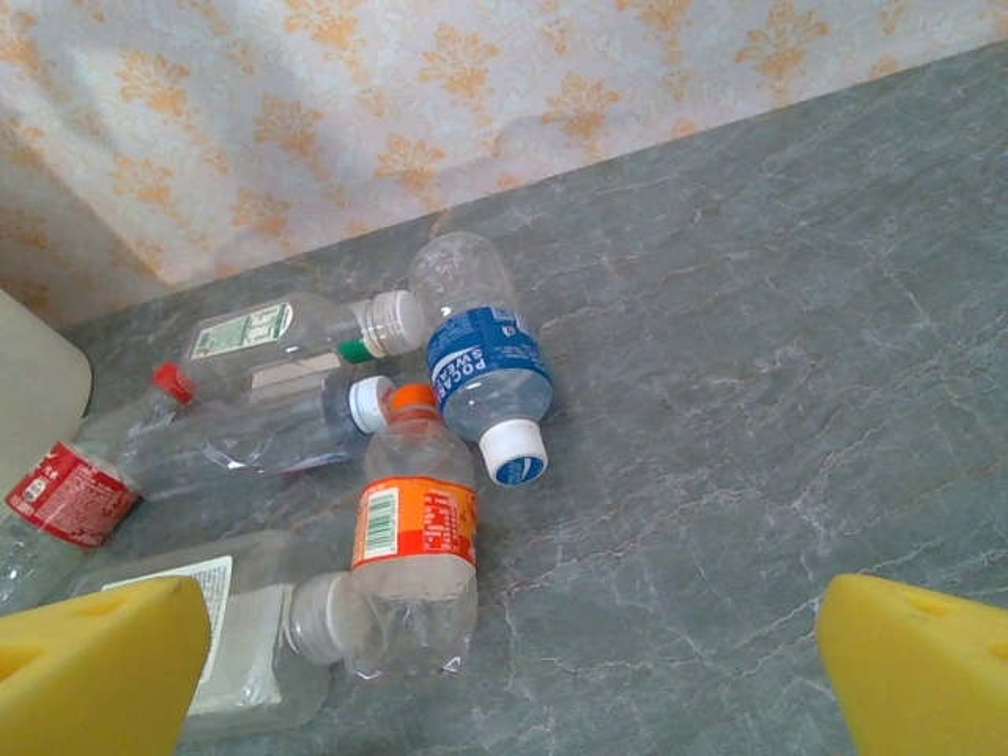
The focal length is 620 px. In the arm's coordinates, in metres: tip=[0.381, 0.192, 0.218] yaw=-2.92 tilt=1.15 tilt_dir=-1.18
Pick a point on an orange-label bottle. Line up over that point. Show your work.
Orange-label bottle: pixel (413, 544)
Spot straight below the gripper: (694, 752)
Error right in the image ≈ -0.100 m
Error up in the image ≈ 0.079 m
Image right, in the arm's axes = (cos(yaw), sin(yaw)) = (cos(-2.92), sin(-2.92)) = (-0.976, -0.220)
Image up, in the arm's axes = (-sin(yaw), cos(yaw)) = (0.220, -0.976)
Move = error right × image right + error up × image up = -0.100 × (-0.976, -0.220) + 0.079 × (0.220, -0.976) = (0.115, -0.055) m
New position = tip + move = (0.381, 0.192) + (0.115, -0.055) = (0.496, 0.137) m
Distance to move = √(0.115² + (-0.055)²) = 0.127 m
Lined up already (within 0.02 m)? 0.127 ≥ 0.02, so no
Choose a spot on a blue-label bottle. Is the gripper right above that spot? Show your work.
Blue-label bottle: pixel (485, 370)
Spot straight below the gripper: (694, 752)
Error right in the image ≈ -0.064 m
Error up in the image ≈ 0.161 m
Image right, in the arm's axes = (cos(yaw), sin(yaw)) = (cos(-2.92), sin(-2.92)) = (-0.976, -0.220)
Image up, in the arm's axes = (-sin(yaw), cos(yaw)) = (0.220, -0.976)
Move = error right × image right + error up × image up = -0.064 × (-0.976, -0.220) + 0.161 × (0.220, -0.976) = (0.098, -0.143) m
New position = tip + move = (0.381, 0.192) + (0.098, -0.143) = (0.479, 0.049) m
Distance to move = √(0.098² + (-0.143)²) = 0.173 m
Lined up (within 0.02 m)? 0.173 ≥ 0.02, so no
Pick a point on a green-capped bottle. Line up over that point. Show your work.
Green-capped bottle: pixel (300, 328)
Spot straight below the gripper: (694, 752)
Error right in the image ≈ -0.196 m
Error up in the image ≈ 0.235 m
Image right, in the arm's axes = (cos(yaw), sin(yaw)) = (cos(-2.92), sin(-2.92)) = (-0.976, -0.220)
Image up, in the arm's axes = (-sin(yaw), cos(yaw)) = (0.220, -0.976)
Move = error right × image right + error up × image up = -0.196 × (-0.976, -0.220) + 0.235 × (0.220, -0.976) = (0.243, -0.186) m
New position = tip + move = (0.381, 0.192) + (0.243, -0.186) = (0.624, 0.006) m
Distance to move = √(0.243² + (-0.186)²) = 0.306 m
Lined up already (within 0.02 m)? 0.306 ≥ 0.02, so no
